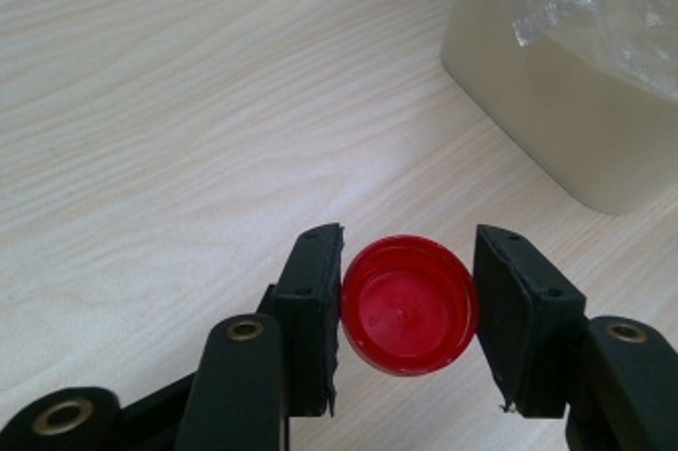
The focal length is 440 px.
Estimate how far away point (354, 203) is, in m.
0.195
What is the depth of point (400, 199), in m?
0.199
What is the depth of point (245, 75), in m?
0.224
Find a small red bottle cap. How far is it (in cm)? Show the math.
Position in the image: (408, 287)
Edges: (409, 237), (409, 373)
Apparent size = 373 − 237 = 136 px
True size ≈ 2.9 cm
Distance from the camera = focal length × true size / apparent size = 440 × 2.9 / 136 = 9.4 cm
